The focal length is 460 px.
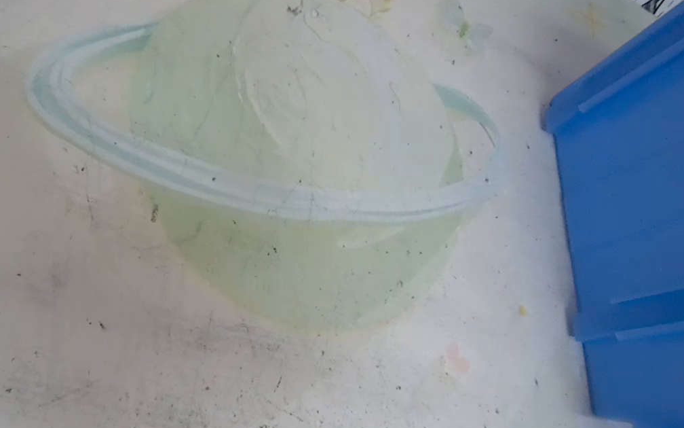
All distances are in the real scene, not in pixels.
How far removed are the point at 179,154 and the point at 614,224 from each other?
25.1 centimetres

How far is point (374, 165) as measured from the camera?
27.1cm

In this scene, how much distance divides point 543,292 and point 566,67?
0.593 feet

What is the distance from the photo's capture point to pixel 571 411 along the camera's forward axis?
27.7 cm

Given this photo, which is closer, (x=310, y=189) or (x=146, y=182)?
(x=146, y=182)

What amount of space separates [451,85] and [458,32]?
4.4 centimetres

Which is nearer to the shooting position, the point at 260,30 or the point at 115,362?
the point at 115,362

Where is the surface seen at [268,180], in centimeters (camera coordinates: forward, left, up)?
(23.4, 4.0, 1.5)

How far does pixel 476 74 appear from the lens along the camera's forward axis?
341 mm

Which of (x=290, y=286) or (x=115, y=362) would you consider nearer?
(x=115, y=362)

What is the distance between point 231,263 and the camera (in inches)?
8.24

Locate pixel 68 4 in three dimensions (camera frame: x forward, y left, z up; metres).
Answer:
(0.216, 0.133, 0.093)

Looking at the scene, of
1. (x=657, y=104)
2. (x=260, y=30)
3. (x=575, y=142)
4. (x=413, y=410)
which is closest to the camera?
(x=413, y=410)

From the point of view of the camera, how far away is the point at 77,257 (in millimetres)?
177

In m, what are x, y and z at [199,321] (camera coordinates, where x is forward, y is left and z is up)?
(0.192, 0.064, -0.045)

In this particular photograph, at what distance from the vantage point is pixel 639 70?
11.53 inches

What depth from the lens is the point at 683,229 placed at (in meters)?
0.258

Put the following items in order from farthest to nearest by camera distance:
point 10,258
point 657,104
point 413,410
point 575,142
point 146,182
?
point 575,142 > point 657,104 > point 413,410 > point 146,182 > point 10,258

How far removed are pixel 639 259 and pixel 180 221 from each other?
24.7cm

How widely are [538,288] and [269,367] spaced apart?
7.16 inches

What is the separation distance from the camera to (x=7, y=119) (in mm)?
184

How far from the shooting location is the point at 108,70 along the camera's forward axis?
0.702ft

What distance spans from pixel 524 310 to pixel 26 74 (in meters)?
0.288
